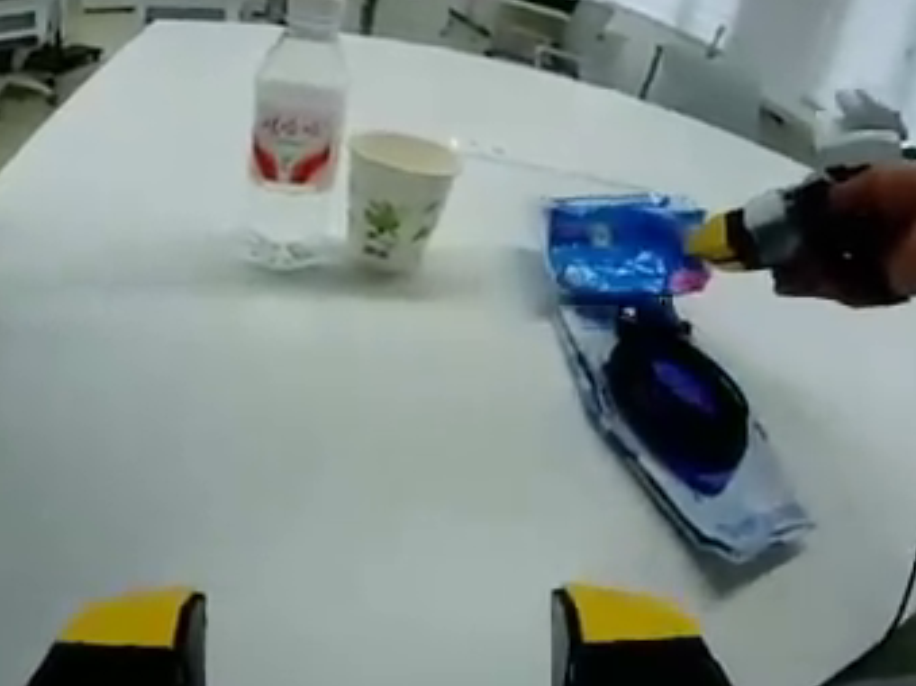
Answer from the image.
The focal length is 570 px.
To widen the gap between the blue packet at (614, 247) and the bottle at (295, 125) by nudging only the bottle at (295, 125), which side of the bottle at (295, 125) do you touch, left or right, in the camera's view? Return JSON.
Answer:
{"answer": "right"}
Someone named the side of the blue packet at (614, 247) that the white paper cup is on and got it wrong. Which side did they name, left or right? Return JSON.
Answer:
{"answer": "right"}
Which way should the wrist camera pan, right or left, to push the bottle at (295, 125) out of the image soonest? Return JSON.
Answer:
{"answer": "right"}
